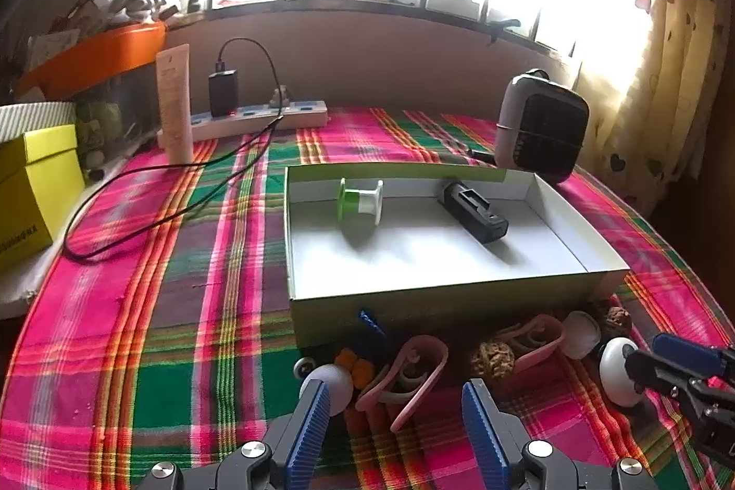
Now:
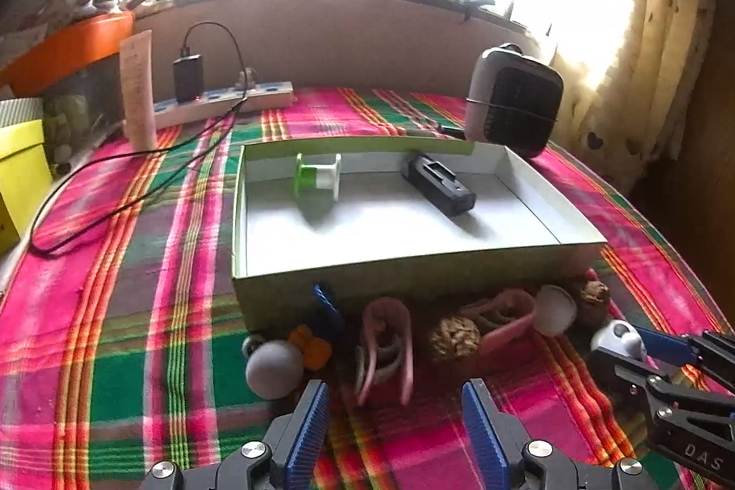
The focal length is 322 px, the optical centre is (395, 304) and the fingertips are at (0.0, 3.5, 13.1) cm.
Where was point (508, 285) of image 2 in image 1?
[539, 310]
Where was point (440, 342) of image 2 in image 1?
[479, 364]
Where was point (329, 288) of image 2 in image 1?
[373, 313]
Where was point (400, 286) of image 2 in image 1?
[441, 311]
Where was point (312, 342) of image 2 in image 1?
[358, 364]
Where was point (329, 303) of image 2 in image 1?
[377, 327]
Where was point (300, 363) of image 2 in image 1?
[350, 383]
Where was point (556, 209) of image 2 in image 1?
[582, 237]
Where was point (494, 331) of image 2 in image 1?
[527, 355]
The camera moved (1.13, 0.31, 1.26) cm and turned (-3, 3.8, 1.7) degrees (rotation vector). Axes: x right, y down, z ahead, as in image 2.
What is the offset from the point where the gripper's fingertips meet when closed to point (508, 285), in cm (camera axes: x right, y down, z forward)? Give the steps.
Match in image 1: (539, 310)
Lens distortion: small
With the camera's turn undone = (539, 310) rotated by (3, -3.8, -1.7) degrees = (514, 289)
Parallax in x = 514 − 508 = 6 px, too small to triangulate
Estimated depth ≈ 18.4 cm
Right of the camera ≈ 6.7 cm
Down from the camera ≈ -1.2 cm
From the fingertips = (right, down, depth) − fingertips = (6.7, -1.2, 18.4) − (0.0, 3.5, 13.1) = (6.7, -4.7, 5.3) cm
Between the fingers? no
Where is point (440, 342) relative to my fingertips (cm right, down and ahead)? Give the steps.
Match in image 1: (479, 364)
Lens distortion: too large to triangulate
Estimated depth ≈ 13.7 cm
Right of the camera = (x − centre x) × depth ÷ focal length = (440 − 395) × 13.7 ÷ 322 = 1.9 cm
Down from the camera = (y − centre y) × depth ÷ focal length = (342 − 304) × 13.7 ÷ 322 = 1.6 cm
From the fingertips = (right, down, depth) − fingertips = (1.9, 1.6, 13.7) − (0.0, 3.5, 13.1) = (1.9, -1.9, 0.6) cm
Between the fingers? maybe
